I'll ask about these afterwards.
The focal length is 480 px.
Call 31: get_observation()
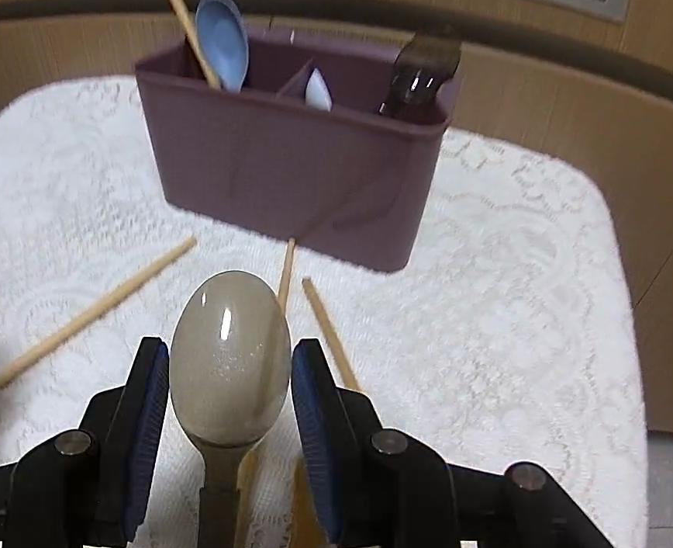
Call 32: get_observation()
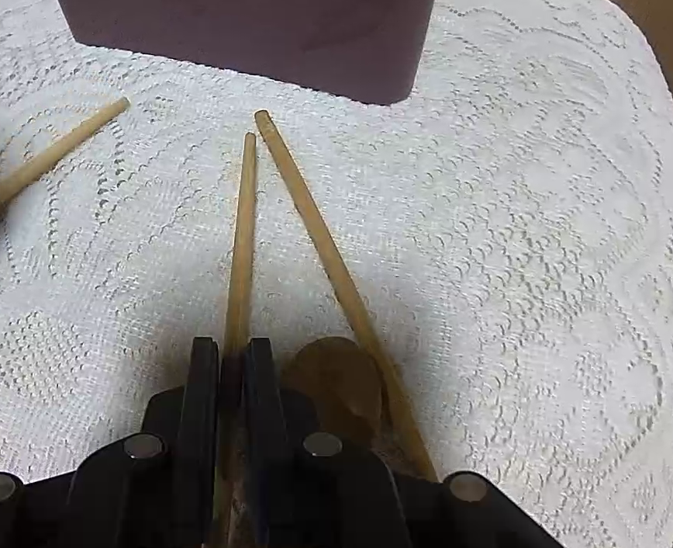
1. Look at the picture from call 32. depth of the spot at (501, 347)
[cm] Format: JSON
{"value_cm": 14.5}
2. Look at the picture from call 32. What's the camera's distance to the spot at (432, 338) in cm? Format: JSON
{"value_cm": 14.5}
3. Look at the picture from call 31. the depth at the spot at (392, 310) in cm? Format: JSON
{"value_cm": 27.7}
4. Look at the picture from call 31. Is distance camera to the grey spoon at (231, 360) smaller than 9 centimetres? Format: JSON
{"value": false}
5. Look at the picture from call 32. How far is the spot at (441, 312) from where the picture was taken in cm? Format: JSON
{"value_cm": 14.9}
